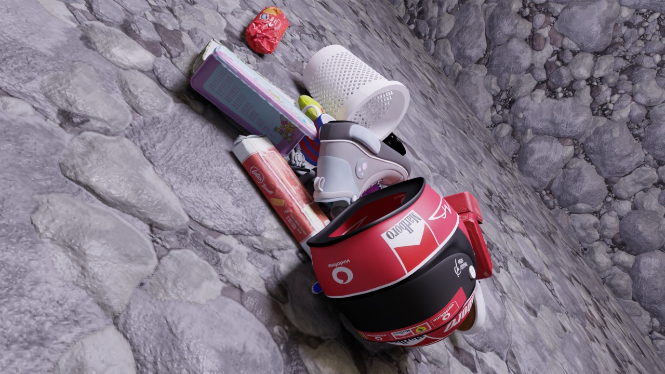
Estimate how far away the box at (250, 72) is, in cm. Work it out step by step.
Endpoints: (191, 69), (295, 101)
Actual span ~ 20.2 cm
Span in the image = sqrt((295 - 191)**2 + (101 - 69)**2) = 109 px
Focal length ~ 480 px
Depth = focal length * actual span / span in the image = 480 * 20.2 / 109 = 89.0 cm
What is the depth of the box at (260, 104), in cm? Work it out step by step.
Endpoints: (202, 50), (315, 137)
Actual span ~ 23.5 cm
Span in the image = sqrt((315 - 202)**2 + (137 - 50)**2) = 143 px
Depth = focal length * actual span / span in the image = 480 * 23.5 / 143 = 78.9 cm
